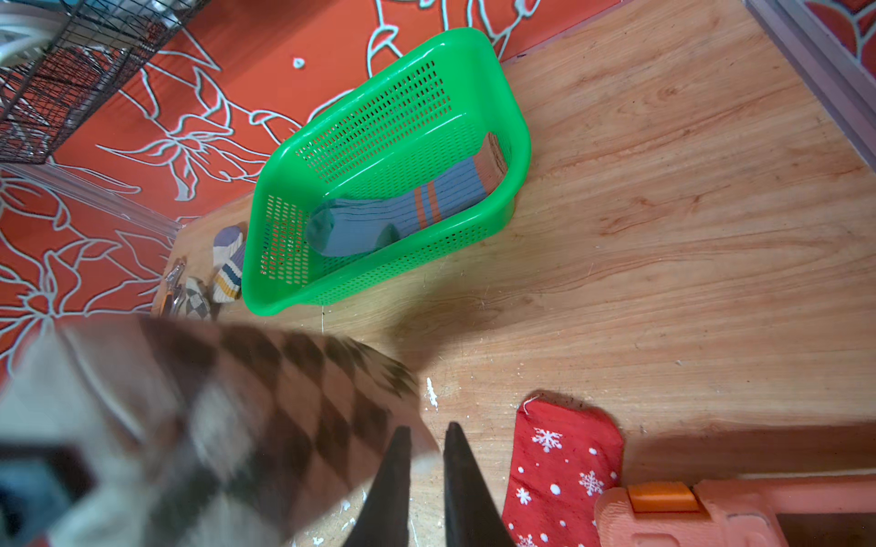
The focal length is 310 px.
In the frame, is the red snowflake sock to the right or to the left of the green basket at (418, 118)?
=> Right
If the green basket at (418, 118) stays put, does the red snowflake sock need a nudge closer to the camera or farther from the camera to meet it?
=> Farther
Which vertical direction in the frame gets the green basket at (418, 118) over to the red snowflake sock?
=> Down
